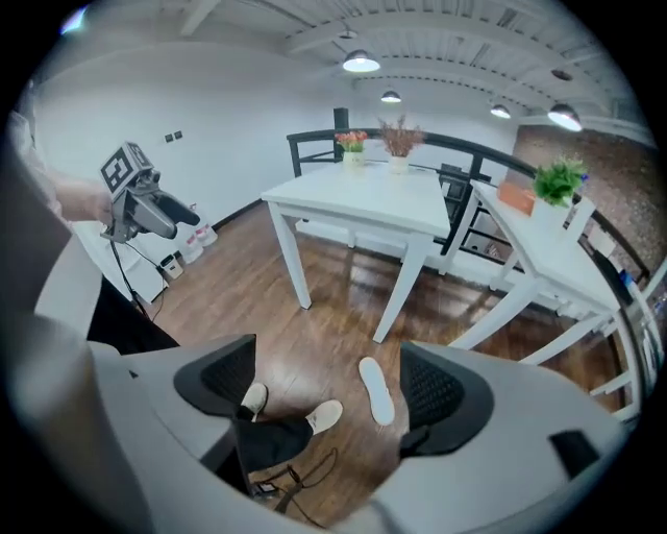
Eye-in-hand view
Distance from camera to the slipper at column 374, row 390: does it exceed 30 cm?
yep
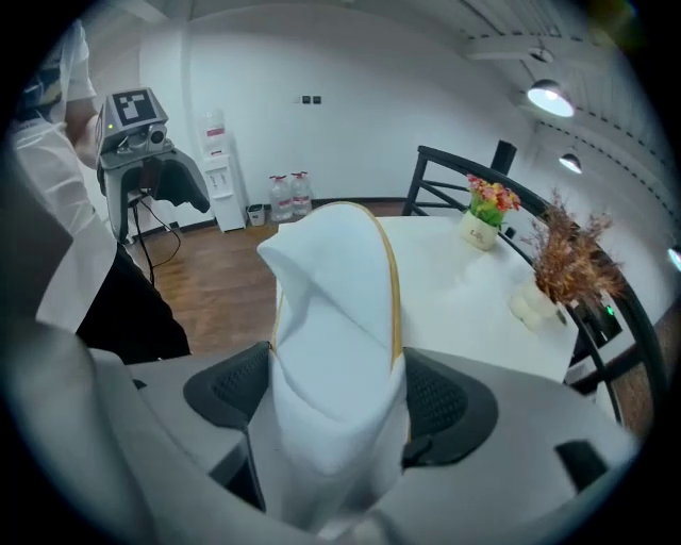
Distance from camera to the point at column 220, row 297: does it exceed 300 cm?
nope
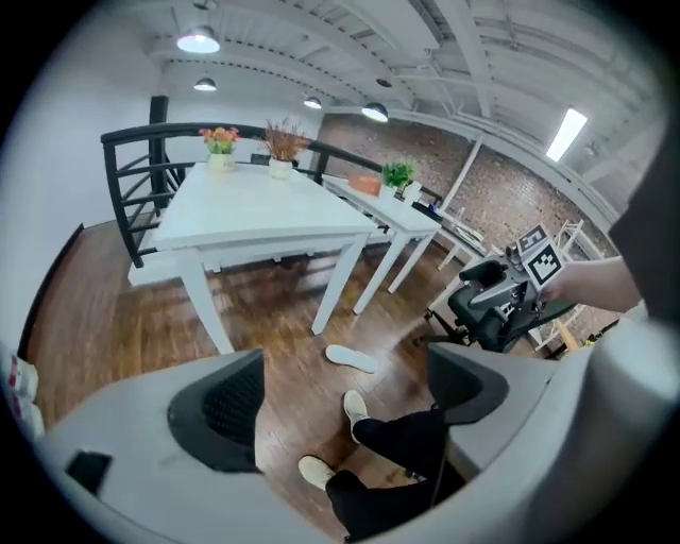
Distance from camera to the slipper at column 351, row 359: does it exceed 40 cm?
yep
